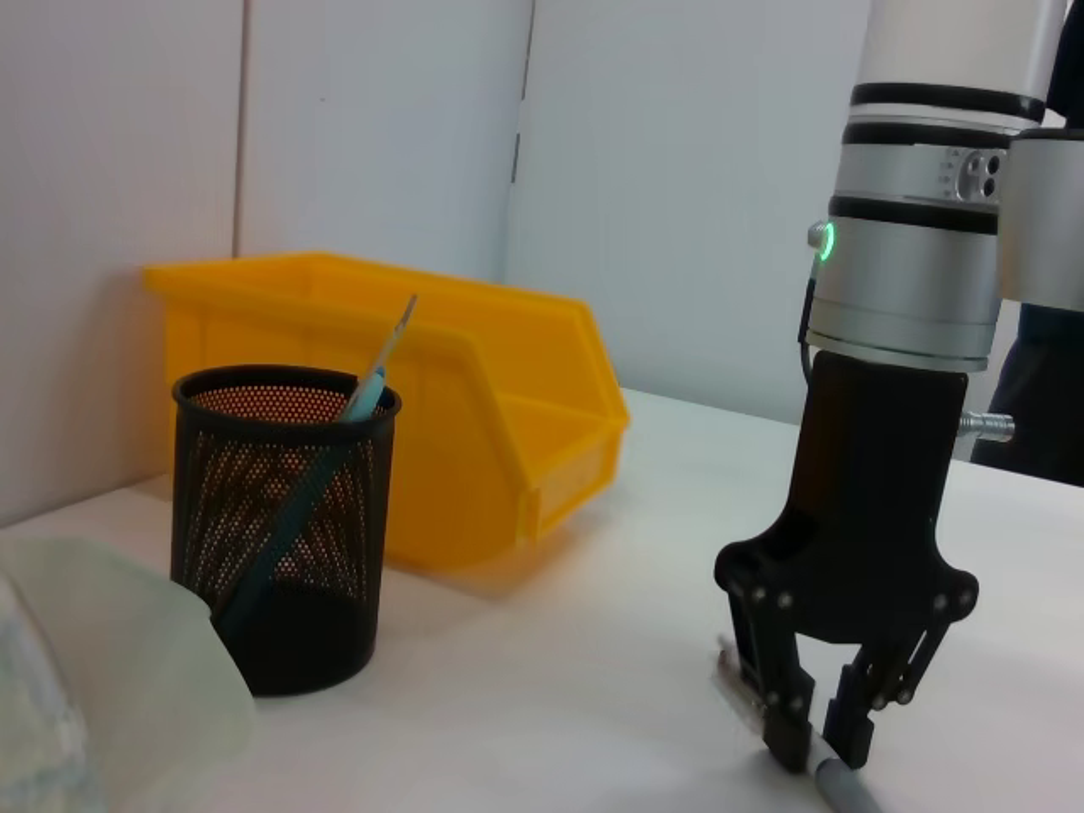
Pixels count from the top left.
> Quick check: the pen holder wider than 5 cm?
Yes
